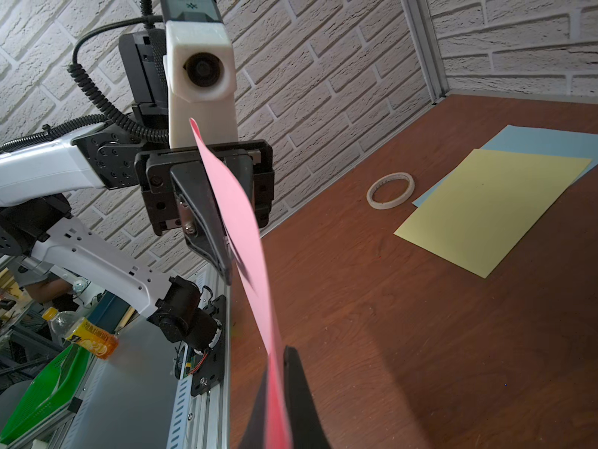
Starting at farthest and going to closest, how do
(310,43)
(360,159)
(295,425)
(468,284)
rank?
(360,159)
(310,43)
(468,284)
(295,425)

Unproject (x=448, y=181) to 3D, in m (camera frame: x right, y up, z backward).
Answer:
(0.256, 0.069, -0.450)

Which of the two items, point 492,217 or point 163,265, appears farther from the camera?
point 163,265

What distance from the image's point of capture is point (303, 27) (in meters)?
0.580

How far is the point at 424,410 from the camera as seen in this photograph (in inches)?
10.46

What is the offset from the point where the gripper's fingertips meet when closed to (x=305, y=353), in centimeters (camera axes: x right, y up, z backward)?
(1.4, -13.0, -28.6)

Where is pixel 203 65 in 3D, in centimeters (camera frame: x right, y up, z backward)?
(-6.1, 9.4, -15.6)

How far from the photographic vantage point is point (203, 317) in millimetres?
488

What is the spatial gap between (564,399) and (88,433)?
82.2 centimetres

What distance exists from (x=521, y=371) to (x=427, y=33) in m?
0.685

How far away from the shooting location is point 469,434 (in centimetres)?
23.9

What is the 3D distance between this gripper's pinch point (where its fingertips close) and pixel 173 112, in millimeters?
163

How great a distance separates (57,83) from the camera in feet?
1.696

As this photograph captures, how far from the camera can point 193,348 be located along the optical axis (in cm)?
50.3

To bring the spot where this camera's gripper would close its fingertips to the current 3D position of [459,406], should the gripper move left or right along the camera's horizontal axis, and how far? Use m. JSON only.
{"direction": "right", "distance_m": 0.158}

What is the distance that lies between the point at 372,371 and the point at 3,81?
87.0cm

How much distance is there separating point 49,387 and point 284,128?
1242 mm

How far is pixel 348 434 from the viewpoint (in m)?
0.287

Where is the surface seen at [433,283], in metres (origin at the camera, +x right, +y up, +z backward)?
(0.178, -0.073, -0.346)

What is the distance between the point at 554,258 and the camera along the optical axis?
0.292 metres

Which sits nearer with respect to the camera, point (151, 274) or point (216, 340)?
point (151, 274)

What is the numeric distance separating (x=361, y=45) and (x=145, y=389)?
898 mm

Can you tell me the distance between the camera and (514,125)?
45.5cm

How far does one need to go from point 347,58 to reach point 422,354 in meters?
0.619

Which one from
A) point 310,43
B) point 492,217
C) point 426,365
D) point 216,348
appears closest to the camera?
point 426,365

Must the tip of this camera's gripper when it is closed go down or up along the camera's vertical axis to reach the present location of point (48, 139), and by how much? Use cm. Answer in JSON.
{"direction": "up", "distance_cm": 14.1}

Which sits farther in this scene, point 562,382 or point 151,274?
point 151,274
